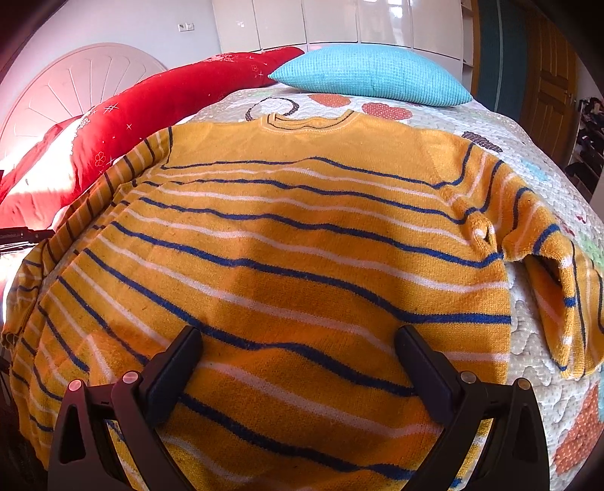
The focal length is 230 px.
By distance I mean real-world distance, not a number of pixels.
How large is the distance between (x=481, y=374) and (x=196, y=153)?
0.36m

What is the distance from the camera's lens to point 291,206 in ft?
0.53

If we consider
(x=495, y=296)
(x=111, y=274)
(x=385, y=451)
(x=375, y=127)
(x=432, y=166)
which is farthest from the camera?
(x=375, y=127)

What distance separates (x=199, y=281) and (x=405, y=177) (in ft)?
0.58

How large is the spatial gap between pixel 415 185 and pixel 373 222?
6.5cm

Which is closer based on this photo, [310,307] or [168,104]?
[310,307]

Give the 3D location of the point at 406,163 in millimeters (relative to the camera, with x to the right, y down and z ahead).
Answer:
(102, -92, 188)

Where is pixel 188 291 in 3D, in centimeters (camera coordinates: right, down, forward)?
(-6.5, 1.8, 12.5)

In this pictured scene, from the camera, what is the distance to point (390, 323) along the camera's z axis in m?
0.10

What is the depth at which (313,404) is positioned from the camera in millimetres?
77

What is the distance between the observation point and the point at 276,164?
0.21 m

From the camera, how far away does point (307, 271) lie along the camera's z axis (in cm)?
12.1

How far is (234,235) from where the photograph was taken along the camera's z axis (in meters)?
0.15

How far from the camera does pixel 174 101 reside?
427 millimetres

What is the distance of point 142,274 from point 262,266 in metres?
0.09

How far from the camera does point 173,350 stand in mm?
82

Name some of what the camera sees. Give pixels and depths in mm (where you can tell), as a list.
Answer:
- patterned quilt [536,340]
- turquoise cushion [370,76]: 344 mm
- yellow sweater [302,242]: 135 mm

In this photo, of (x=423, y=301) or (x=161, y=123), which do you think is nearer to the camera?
(x=423, y=301)
